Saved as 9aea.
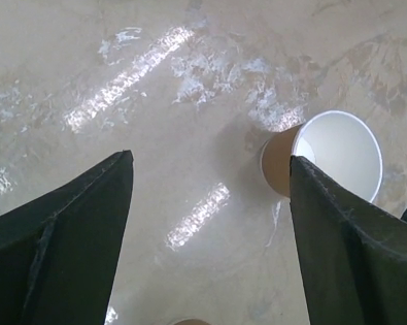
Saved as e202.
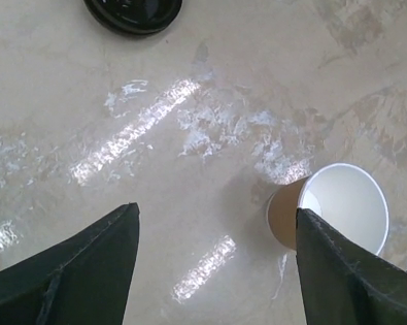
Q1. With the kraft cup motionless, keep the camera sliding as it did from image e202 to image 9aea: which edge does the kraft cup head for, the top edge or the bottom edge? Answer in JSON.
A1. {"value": "the top edge"}

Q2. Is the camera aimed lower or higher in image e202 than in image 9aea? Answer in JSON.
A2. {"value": "higher"}

